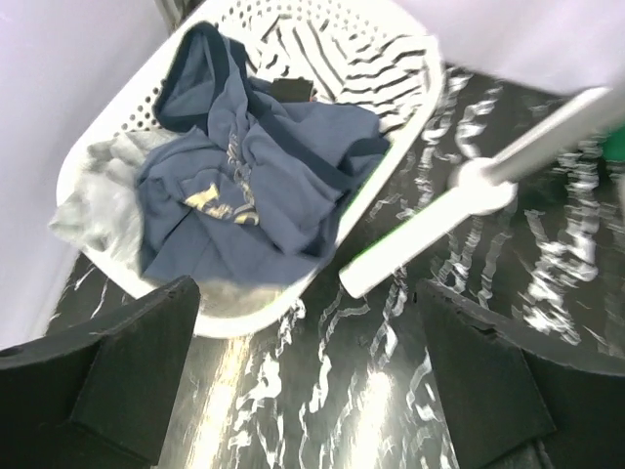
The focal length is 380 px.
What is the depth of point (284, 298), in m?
0.317
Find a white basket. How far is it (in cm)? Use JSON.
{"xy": [376, 20], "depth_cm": 38.2}
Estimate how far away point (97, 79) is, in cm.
39.2
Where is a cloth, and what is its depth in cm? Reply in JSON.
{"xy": [244, 197], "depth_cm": 32.6}
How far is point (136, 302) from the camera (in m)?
0.108
